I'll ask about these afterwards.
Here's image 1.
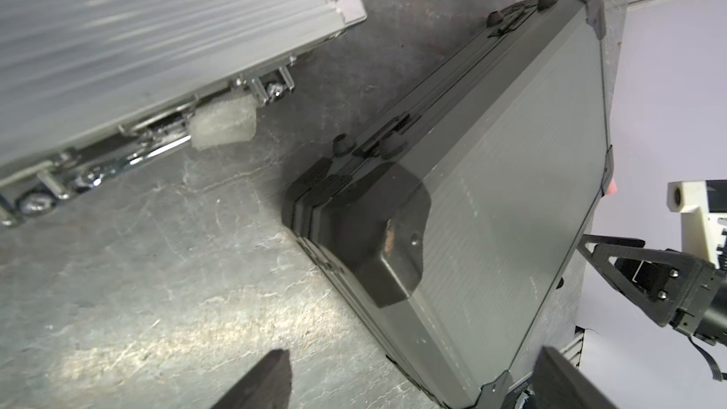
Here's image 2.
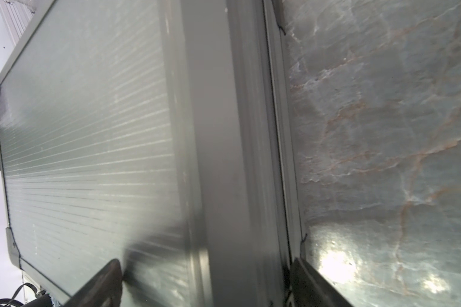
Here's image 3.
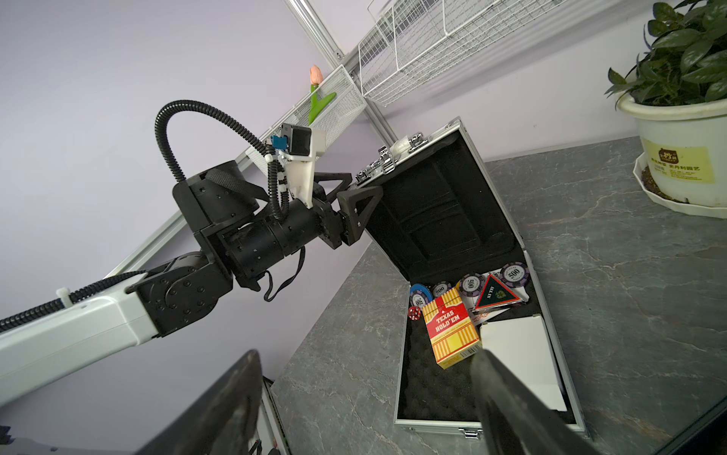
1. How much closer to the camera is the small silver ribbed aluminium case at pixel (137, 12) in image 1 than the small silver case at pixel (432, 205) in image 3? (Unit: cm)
24.4
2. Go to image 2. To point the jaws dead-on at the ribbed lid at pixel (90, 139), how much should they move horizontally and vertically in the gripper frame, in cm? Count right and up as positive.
[-6.0, 5.0]
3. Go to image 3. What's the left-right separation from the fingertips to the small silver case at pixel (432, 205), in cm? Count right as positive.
8.9
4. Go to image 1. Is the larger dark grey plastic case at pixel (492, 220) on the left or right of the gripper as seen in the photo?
right
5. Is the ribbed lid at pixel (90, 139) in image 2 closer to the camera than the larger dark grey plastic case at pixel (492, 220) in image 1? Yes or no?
Yes.
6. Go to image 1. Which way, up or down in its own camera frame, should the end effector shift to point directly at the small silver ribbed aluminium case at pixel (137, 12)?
up
